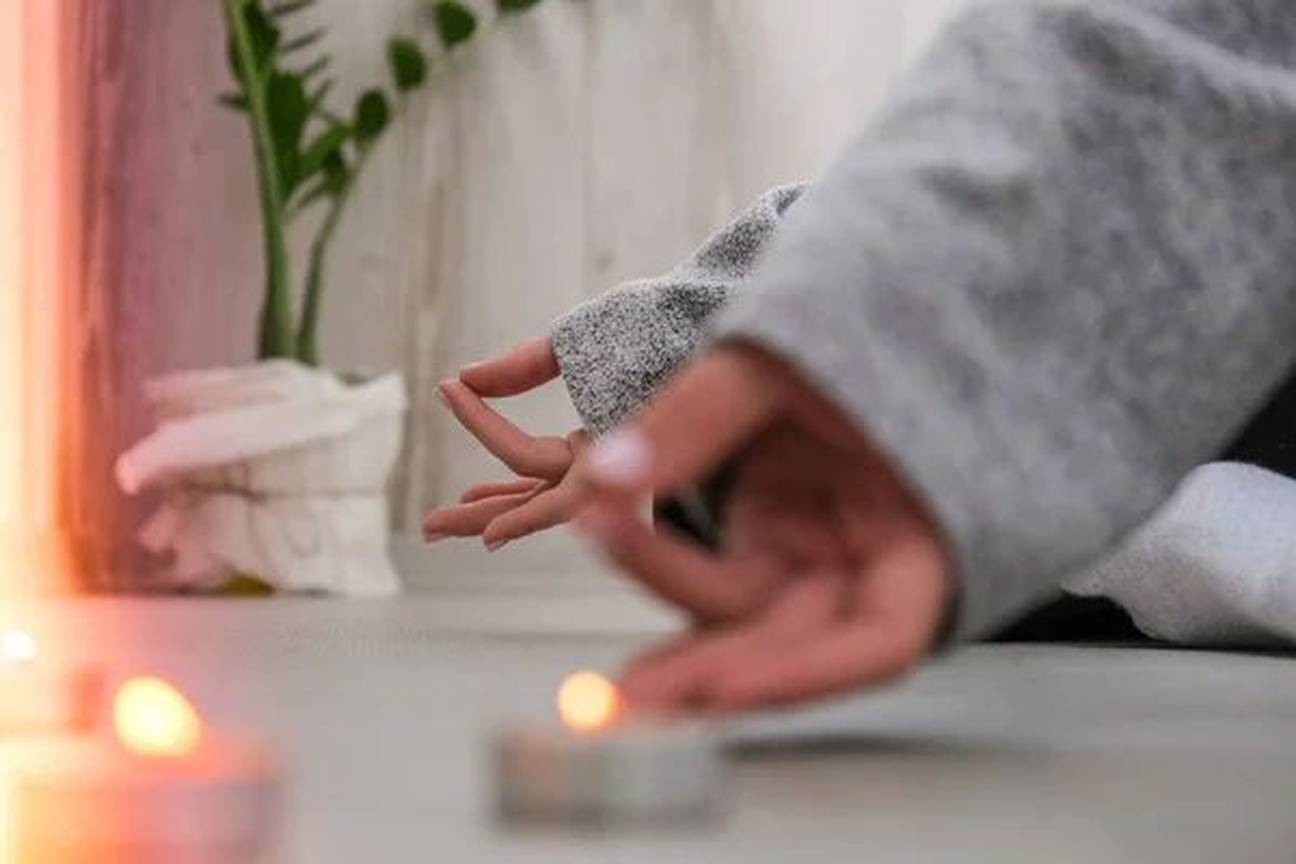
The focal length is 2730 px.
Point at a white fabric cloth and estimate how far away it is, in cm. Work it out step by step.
Pixel: (271, 478)
Endpoints: (124, 454), (385, 495)
Span in the image = sqrt((385 - 124)**2 + (495 - 454)**2) = 264 px
True span ~ 14.1 cm
Distance = focal length * true span / span in the image = 2730 * 14.1 / 264 = 145.8 cm
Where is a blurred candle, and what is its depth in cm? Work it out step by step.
Pixel: (605, 765)
Endpoints: (495, 759), (720, 770)
Span in the image = sqrt((720 - 495)**2 + (770 - 759)**2) = 225 px
True span ~ 3.9 cm
Distance = focal length * true span / span in the image = 2730 * 3.9 / 225 = 47.3 cm
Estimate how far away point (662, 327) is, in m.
0.87
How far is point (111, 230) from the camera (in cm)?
158.9
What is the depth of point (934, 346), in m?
0.54
